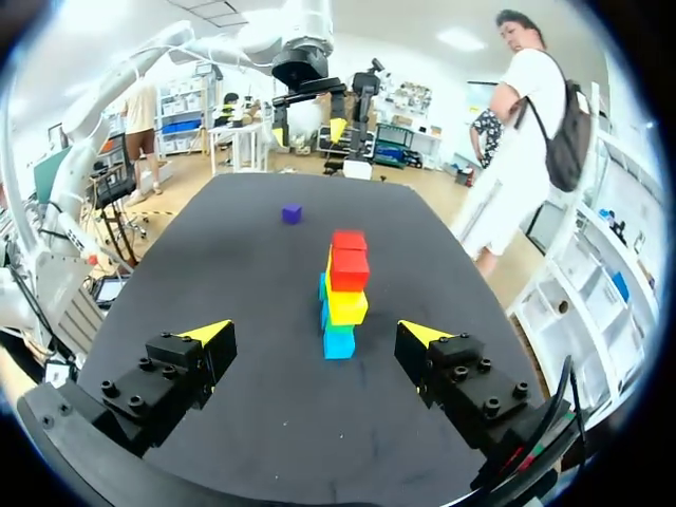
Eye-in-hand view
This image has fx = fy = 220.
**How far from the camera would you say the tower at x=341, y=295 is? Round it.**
21 centimetres

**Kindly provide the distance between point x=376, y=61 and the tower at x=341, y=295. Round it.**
254 centimetres

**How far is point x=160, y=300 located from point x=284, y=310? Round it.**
19 centimetres

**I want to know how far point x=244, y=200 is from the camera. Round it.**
53 centimetres

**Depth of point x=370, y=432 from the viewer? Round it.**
16 centimetres

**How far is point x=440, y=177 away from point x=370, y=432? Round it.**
431 centimetres

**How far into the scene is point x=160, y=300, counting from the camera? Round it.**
26 centimetres

